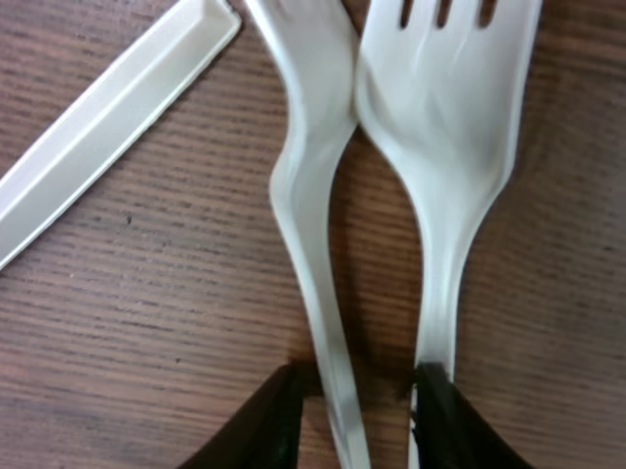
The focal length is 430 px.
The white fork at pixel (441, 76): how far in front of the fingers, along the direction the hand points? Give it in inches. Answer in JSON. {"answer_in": 0.2}
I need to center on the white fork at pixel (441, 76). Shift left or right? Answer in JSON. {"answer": "right"}
